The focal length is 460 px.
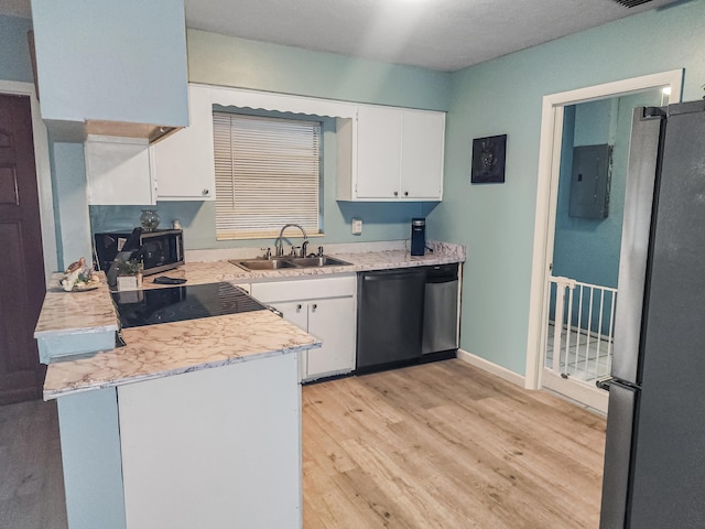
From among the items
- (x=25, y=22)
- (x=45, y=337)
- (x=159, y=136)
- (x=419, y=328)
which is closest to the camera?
(x=45, y=337)

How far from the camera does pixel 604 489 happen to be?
134 centimetres

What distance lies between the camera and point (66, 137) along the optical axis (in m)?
2.19

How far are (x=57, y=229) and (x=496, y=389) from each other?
3297mm

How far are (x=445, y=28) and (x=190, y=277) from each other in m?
2.28

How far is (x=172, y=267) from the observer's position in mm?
3186

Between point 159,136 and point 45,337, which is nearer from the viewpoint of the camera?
point 45,337

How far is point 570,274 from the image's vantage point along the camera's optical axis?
4.80m

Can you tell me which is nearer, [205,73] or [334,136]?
[205,73]

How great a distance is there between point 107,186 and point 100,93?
1272 mm

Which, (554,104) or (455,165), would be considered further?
(455,165)

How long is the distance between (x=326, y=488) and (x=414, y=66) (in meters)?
3.25

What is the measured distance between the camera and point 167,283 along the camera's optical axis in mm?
2777

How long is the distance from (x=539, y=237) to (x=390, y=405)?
5.21 ft

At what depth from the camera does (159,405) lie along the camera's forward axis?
5.01ft

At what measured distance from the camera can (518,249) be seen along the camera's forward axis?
11.5 ft

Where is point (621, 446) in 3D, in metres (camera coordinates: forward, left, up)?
(1.27, -0.74, -0.50)

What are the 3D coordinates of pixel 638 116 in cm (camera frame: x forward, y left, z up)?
(119, -73, 38)

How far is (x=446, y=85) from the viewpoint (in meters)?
4.07

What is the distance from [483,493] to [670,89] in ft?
7.78

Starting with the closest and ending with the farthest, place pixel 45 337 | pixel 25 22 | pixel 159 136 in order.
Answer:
1. pixel 45 337
2. pixel 159 136
3. pixel 25 22

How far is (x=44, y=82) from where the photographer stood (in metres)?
1.50

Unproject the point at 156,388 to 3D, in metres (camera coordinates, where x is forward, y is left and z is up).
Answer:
(1.52, 0.64, -0.40)
